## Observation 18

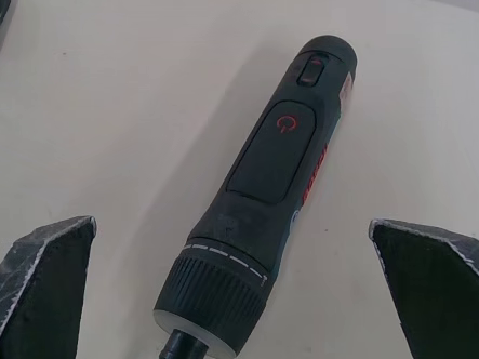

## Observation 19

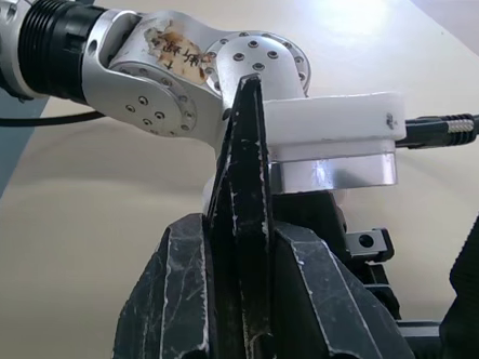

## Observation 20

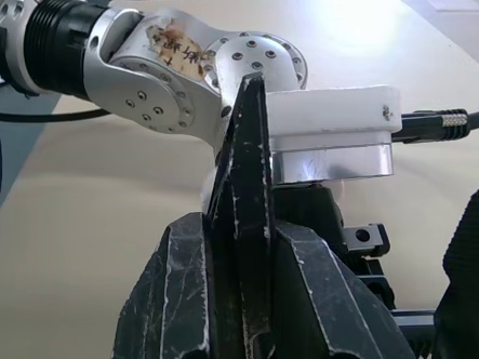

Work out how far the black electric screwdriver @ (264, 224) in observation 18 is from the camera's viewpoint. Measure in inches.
5.8
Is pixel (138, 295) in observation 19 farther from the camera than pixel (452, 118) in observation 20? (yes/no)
No
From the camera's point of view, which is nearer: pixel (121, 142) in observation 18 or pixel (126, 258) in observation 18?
pixel (126, 258) in observation 18
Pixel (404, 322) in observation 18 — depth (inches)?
3.6
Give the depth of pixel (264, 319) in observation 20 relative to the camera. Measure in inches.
3.3
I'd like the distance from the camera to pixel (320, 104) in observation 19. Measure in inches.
4.7
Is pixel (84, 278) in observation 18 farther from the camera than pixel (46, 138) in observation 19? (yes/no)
No
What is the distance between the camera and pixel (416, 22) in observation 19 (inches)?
18.5
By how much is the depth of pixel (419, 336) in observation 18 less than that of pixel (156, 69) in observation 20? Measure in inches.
5.0
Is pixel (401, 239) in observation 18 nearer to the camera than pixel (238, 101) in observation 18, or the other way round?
pixel (401, 239) in observation 18
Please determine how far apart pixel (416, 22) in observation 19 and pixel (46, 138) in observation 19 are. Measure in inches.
15.8
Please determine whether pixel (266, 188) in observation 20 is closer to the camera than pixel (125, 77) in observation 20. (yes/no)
Yes
